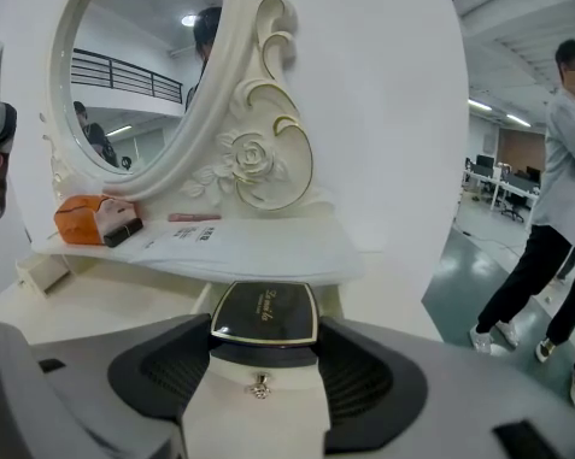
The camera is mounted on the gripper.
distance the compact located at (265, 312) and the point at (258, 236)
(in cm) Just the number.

13.3

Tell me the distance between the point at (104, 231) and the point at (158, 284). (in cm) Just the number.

12.6

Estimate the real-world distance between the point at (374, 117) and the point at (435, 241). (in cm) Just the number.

28.6

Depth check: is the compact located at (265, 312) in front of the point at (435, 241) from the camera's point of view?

Yes.

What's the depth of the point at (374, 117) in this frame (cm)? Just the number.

23.8

